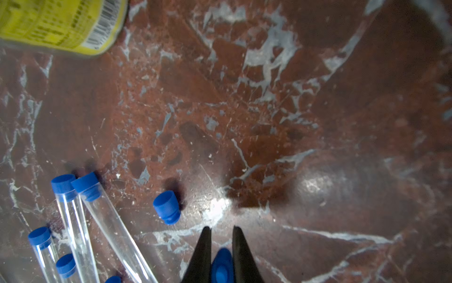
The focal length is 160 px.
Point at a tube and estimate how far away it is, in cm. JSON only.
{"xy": [87, 185], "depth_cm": 12.9}
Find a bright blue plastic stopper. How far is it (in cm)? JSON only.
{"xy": [66, 269], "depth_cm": 17.7}
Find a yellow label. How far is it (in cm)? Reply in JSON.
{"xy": [74, 26], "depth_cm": 7.7}
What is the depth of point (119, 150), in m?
0.124
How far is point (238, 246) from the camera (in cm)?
7.6
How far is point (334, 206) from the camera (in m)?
0.093
